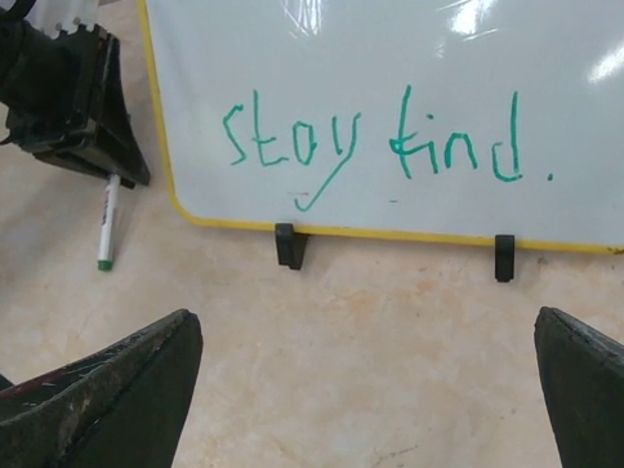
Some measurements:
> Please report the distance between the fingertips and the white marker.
396 mm
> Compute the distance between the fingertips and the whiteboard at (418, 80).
239 mm
